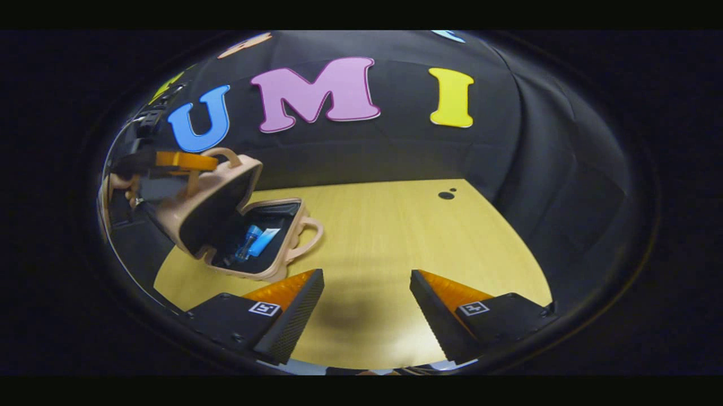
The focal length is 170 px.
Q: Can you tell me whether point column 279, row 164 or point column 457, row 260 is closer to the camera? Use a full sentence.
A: In the depth comparison of point column 279, row 164 and point column 457, row 260, the closer one is point column 457, row 260.
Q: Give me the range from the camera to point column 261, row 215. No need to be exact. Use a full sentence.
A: From the lens, point column 261, row 215 is about 48 centimeters away.
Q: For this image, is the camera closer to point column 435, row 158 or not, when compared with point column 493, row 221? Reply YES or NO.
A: NO
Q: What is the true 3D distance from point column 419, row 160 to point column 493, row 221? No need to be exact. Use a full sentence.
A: A straight line from point column 419, row 160 to point column 493, row 221 would be 35 centimeters long.
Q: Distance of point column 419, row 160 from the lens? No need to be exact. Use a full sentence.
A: Along the camera's viewing axis, point column 419, row 160 is 55 centimeters out.
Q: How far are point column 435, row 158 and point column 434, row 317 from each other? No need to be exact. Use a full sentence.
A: Point column 435, row 158 and point column 434, row 317 sit about 59 centimeters from each other.
